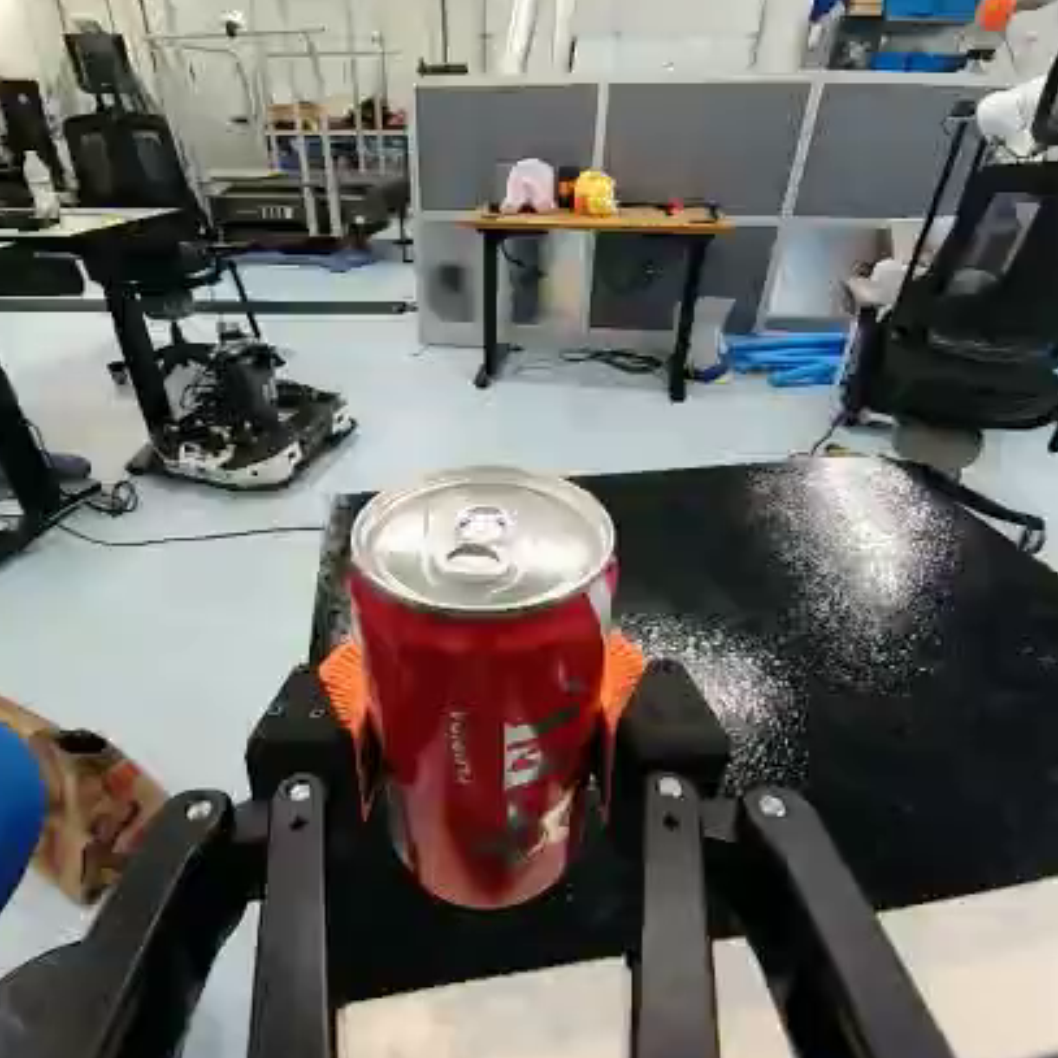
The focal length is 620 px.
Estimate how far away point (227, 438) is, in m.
2.045
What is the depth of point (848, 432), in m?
2.437
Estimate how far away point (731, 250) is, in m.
2.839
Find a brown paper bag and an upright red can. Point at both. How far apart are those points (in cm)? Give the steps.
Brown paper bag: at (66, 783), depth ≈ 88.2 cm
Upright red can: at (479, 757), depth ≈ 13.2 cm
Difference in the image plane ≈ 66.8 cm
Depth difference = 88.2 - 13.2 = 75.0 cm
Distance = √(difference in the image plane² + depth difference²) = √(66.8² + 75.0²) = 100.4 cm
